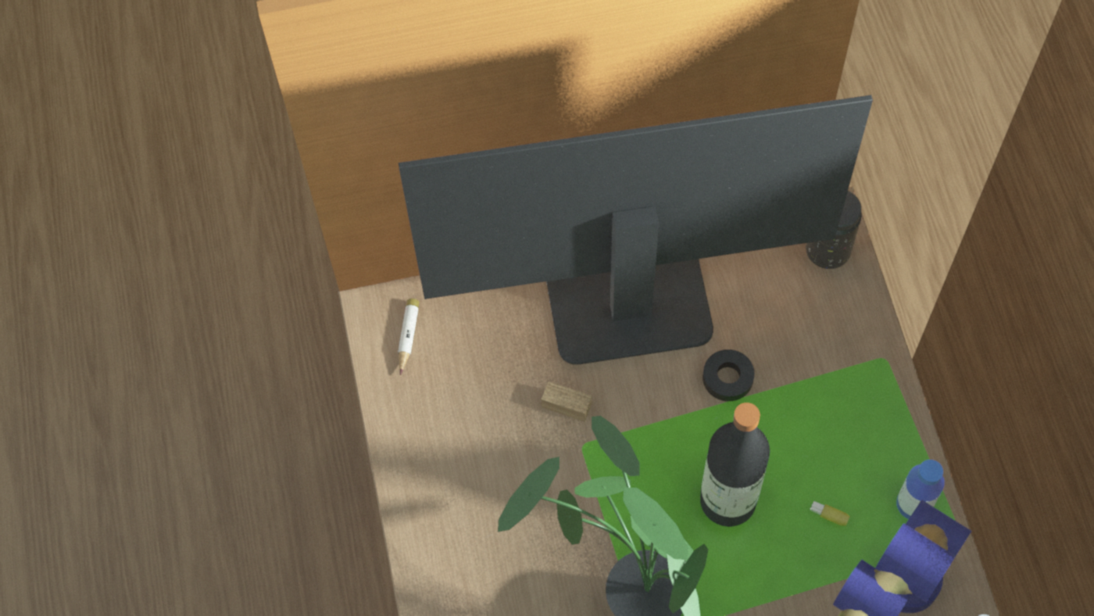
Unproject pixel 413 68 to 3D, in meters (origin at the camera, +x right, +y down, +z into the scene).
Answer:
(-0.173, -0.312, 2.241)

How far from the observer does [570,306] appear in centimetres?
242.7

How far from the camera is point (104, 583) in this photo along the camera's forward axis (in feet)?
10.58

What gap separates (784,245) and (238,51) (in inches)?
69.90

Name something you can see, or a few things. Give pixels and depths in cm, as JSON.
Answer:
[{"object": "plug", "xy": [831, 513], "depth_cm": 228.3}]

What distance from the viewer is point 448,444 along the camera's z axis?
2352 mm

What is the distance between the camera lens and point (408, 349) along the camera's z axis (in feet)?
7.87

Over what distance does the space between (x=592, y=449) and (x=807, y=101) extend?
62.2 centimetres

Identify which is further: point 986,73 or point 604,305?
point 986,73

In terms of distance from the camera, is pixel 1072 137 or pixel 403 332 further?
pixel 403 332

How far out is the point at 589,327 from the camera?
7.914 ft

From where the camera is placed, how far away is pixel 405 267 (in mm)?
2723

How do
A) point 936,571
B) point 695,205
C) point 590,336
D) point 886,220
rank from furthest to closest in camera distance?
point 886,220
point 590,336
point 695,205
point 936,571

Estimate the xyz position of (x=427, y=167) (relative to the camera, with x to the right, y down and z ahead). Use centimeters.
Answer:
(-14.0, -16.4, 201.9)

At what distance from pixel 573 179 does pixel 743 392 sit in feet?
1.46

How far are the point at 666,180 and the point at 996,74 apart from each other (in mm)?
1770

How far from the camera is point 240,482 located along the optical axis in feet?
10.85

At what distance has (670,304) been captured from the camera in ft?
7.96
